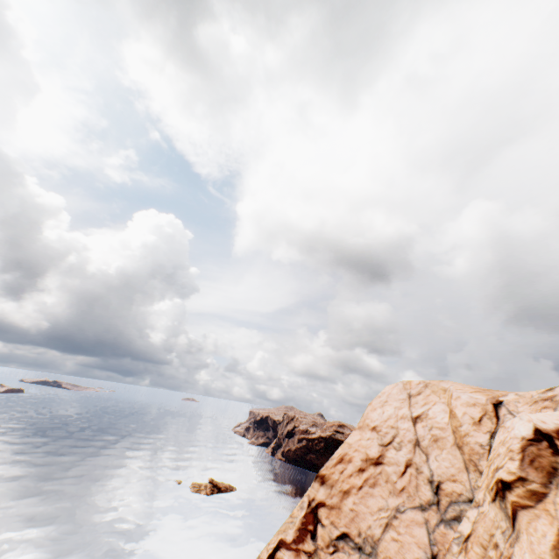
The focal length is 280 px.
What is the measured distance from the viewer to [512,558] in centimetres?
1602

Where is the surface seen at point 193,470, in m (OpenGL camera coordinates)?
(-22.55, -50.64, -73.01)

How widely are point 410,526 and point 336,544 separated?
11.7m

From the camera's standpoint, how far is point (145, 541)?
1557 inches

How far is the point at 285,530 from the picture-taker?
3887 cm

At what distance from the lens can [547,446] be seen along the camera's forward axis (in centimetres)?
1885

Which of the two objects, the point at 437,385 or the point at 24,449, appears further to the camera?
the point at 24,449

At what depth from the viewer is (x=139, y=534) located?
4101cm

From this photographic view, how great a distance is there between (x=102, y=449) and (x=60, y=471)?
22026 mm

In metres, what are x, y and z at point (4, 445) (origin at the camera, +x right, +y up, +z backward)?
(-68.48, -41.93, -69.66)

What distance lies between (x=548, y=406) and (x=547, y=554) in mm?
17117

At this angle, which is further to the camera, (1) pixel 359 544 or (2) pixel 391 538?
(1) pixel 359 544

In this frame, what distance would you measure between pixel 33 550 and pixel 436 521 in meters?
48.3

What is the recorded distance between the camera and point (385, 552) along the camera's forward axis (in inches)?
1275

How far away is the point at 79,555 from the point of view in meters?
34.7

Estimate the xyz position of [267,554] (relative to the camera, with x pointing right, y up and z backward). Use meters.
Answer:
(-1.53, -36.09, -36.30)

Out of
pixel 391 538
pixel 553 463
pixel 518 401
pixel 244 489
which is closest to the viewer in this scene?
pixel 553 463

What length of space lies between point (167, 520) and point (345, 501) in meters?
29.9

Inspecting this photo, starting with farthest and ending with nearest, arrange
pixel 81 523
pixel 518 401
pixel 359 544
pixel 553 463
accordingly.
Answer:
pixel 81 523
pixel 359 544
pixel 518 401
pixel 553 463

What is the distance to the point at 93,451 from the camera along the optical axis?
75.9m

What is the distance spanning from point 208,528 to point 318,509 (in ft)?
62.2

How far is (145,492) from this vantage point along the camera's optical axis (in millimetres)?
55510

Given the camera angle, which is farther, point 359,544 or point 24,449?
point 24,449
